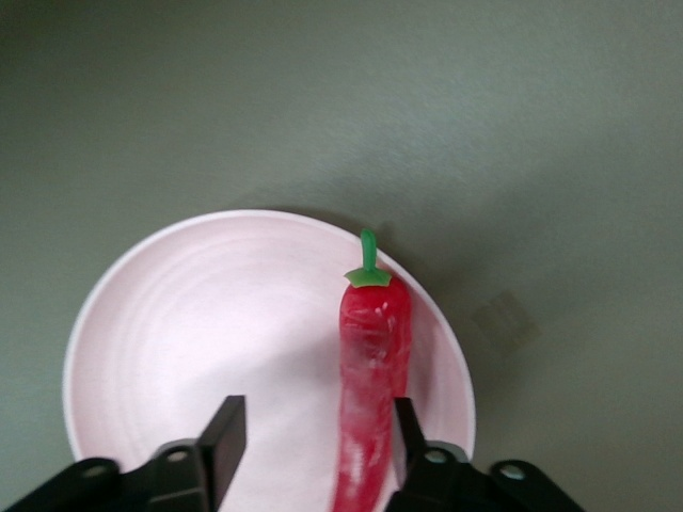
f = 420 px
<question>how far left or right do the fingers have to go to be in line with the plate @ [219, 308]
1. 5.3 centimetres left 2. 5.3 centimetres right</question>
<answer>1. 5.3 centimetres left</answer>
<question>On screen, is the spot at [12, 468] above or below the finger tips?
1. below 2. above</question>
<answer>1. below</answer>
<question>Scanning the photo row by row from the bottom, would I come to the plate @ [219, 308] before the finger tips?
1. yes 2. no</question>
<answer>2. no</answer>
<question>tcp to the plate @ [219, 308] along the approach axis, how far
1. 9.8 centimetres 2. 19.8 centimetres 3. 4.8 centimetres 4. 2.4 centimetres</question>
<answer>3. 4.8 centimetres</answer>
